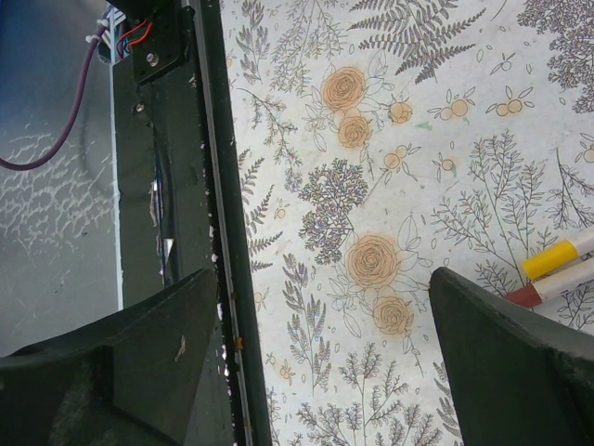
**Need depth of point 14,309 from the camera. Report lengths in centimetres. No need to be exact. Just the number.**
51

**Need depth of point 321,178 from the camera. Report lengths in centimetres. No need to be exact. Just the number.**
33

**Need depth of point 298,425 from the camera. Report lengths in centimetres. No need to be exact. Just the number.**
30

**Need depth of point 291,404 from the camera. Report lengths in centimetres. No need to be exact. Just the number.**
31

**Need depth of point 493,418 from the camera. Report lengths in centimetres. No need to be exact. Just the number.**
9

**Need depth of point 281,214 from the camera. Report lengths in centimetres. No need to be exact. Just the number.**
34

